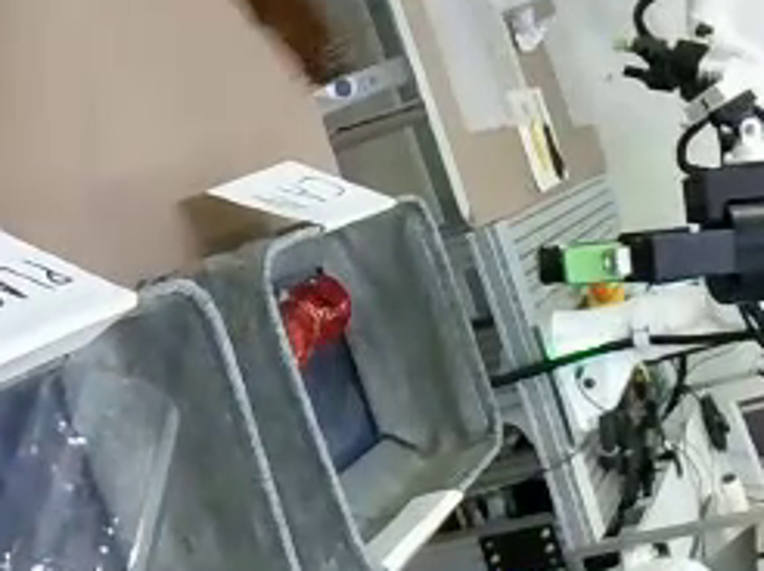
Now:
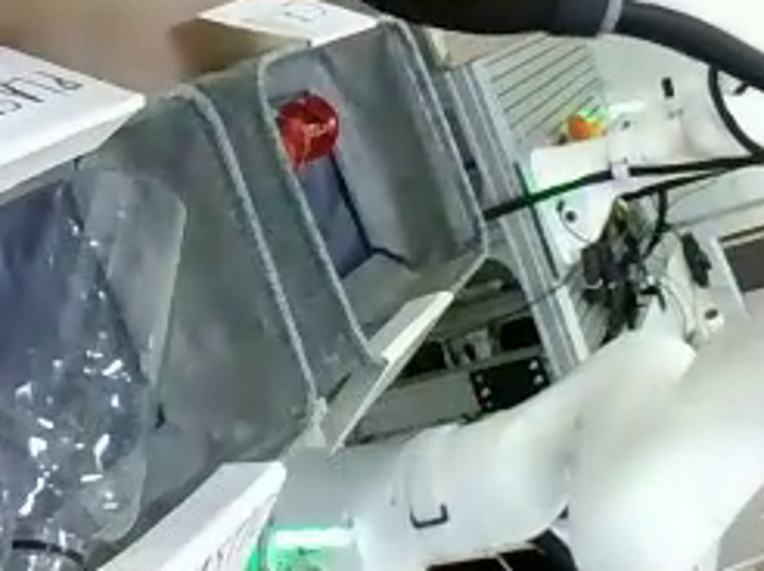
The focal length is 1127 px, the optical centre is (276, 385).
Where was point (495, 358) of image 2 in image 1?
[507, 521]
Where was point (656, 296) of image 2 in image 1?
[673, 461]
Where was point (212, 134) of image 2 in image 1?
[211, 332]
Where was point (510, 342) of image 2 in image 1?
[524, 504]
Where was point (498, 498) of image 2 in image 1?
out of view
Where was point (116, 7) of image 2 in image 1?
[120, 180]
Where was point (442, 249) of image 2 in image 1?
[454, 437]
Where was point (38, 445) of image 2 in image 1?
out of view
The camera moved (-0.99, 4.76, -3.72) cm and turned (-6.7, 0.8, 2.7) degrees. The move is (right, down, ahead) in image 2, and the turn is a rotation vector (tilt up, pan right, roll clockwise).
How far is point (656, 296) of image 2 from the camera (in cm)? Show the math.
In image 1: (673, 461)
Lens distortion: too large to triangulate
Estimated depth ≈ 240.7 cm
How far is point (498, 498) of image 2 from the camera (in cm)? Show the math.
In image 1: out of view, so can't triangulate
Estimated depth ≈ 91.4 cm
